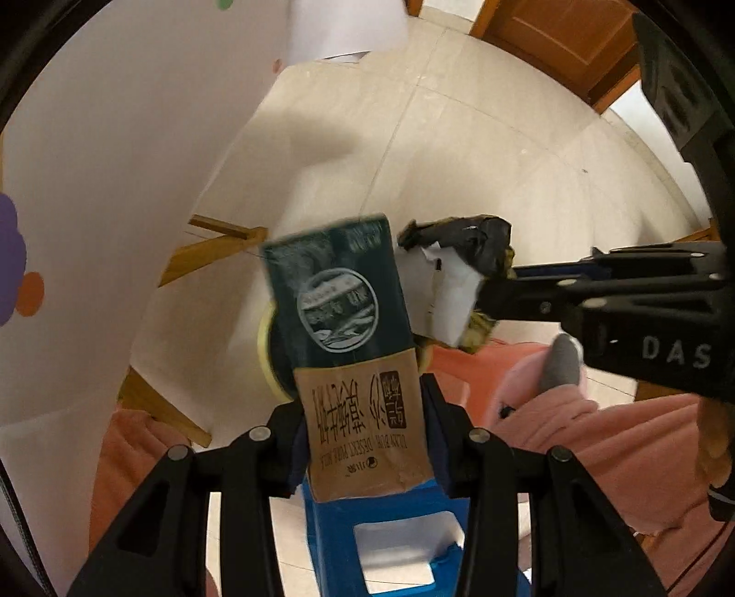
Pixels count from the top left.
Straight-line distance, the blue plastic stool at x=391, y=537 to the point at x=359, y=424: twenty-nine inches.
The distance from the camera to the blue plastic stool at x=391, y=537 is twenty-two inches.
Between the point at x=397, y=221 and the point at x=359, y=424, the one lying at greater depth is the point at x=397, y=221.
